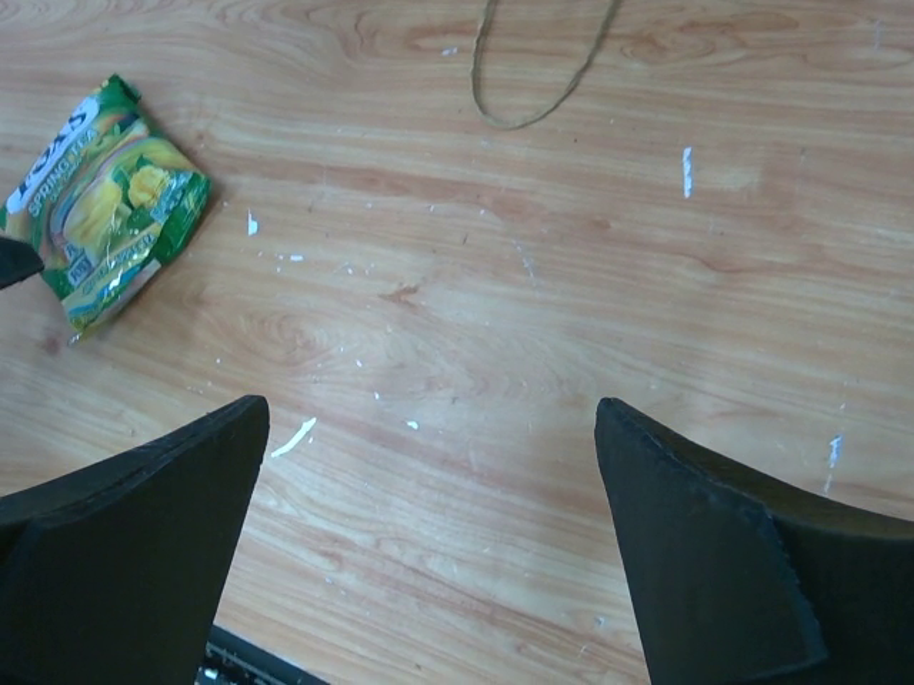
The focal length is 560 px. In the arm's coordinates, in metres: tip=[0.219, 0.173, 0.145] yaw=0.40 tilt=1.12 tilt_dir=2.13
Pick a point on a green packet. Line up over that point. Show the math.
Green packet: pixel (109, 203)
Spot straight below the gripper: (521, 436)
Offset right in the image: about -0.251 m
Offset up in the image: about 0.146 m
Image right, in the arm's axes = (cos(yaw), sin(yaw)) = (cos(0.40), sin(0.40)) = (0.921, 0.389)
Image up, in the arm's axes = (-sin(yaw), cos(yaw)) = (-0.389, 0.921)
Move = offset right * image right + offset up * image up = -0.251 * (0.921, 0.389) + 0.146 * (-0.389, 0.921) = (-0.288, 0.037) m
Target = tip + move = (0.219, 0.173) + (-0.288, 0.037) = (-0.069, 0.210) m
Length of the move = sqrt((-0.288)^2 + 0.037^2) = 0.290 m
Lined up before the move (within 0.02 m)? 0.290 >= 0.02, so no
